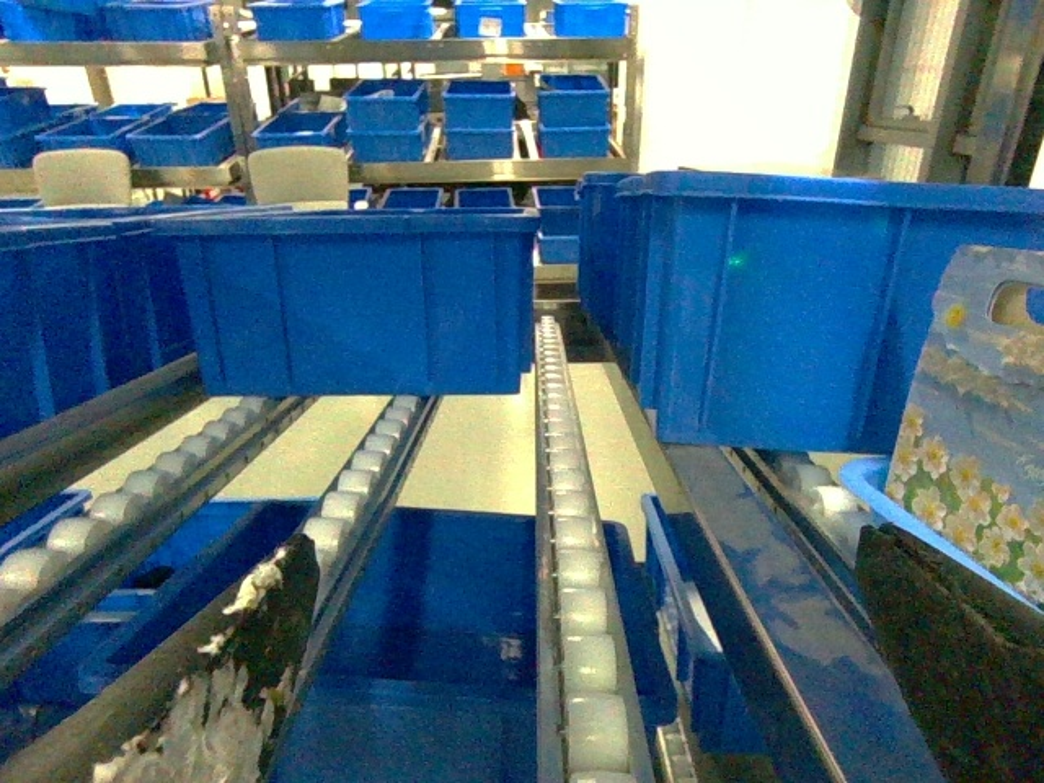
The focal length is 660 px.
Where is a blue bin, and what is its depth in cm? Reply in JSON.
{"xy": [403, 300], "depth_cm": 60.4}
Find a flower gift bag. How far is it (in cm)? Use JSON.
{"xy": [966, 473], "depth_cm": 30.3}
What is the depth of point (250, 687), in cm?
7.9
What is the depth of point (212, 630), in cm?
7.6
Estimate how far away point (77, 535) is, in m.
0.377
